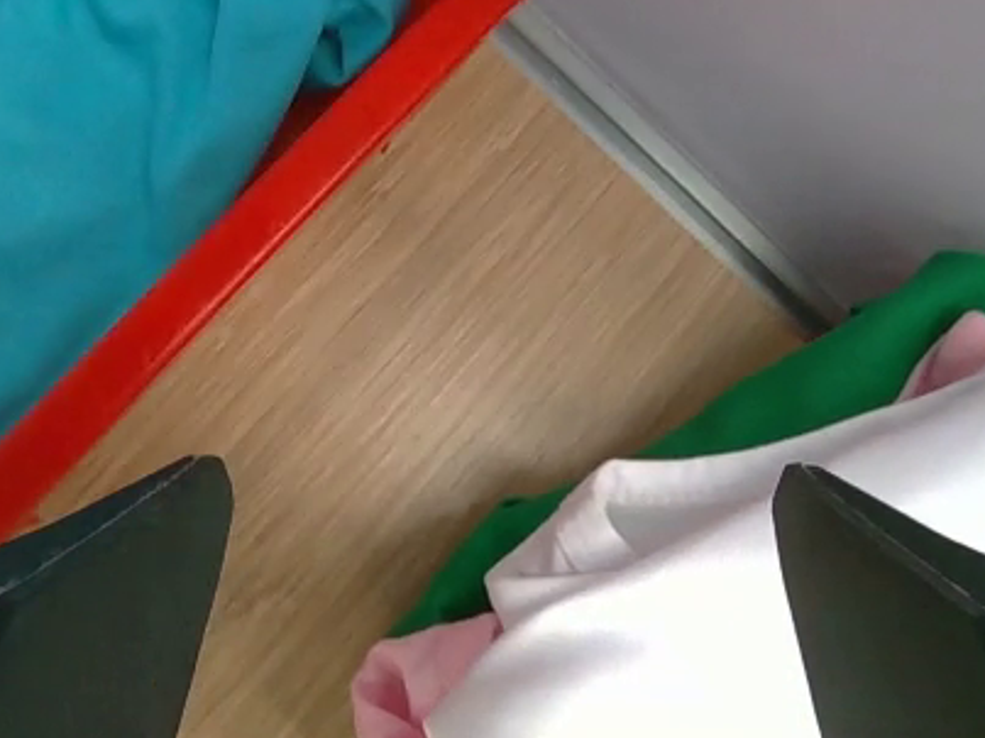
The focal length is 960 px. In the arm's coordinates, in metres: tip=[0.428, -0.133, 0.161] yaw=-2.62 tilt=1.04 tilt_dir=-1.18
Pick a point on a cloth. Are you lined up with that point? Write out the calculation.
Cloth: pixel (32, 20)
Going straight down, the gripper lands at: (394, 503)
Gap right in the picture: about -0.106 m
Gap up in the picture: about 0.129 m
Picture right, in the arm's axes = (cos(yaw), sin(yaw)) = (cos(-2.62), sin(-2.62)) = (-0.867, -0.498)
Picture up, in the arm's axes = (-sin(yaw), cos(yaw)) = (0.498, -0.867)
Move = gap right * picture right + gap up * picture up = -0.106 * (-0.867, -0.498) + 0.129 * (0.498, -0.867) = (0.156, -0.059) m
Target = tip + move = (0.428, -0.133) + (0.156, -0.059) = (0.584, -0.192) m
Length of the move = sqrt(0.156^2 + (-0.059)^2) = 0.167 m
Lined up (within 0.02 m)? 0.167 >= 0.02, so no
